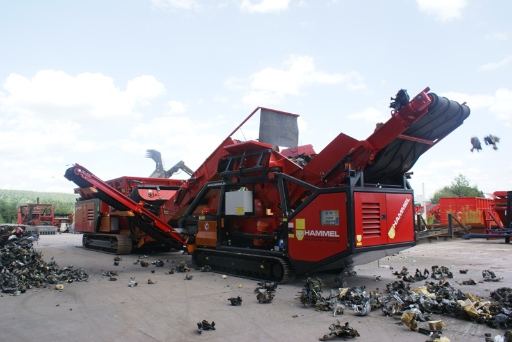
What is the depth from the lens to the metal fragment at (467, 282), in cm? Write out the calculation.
Edge pixels: (459, 282), (476, 282)
Actual span across the view ≈ 41.1 cm
Apparent span = 476 - 459 = 17 px
Focal length ≈ 380 px
Distance from the camera = focal length * actual span / apparent span = 380 * 41.1 / 17 = 918.7 cm
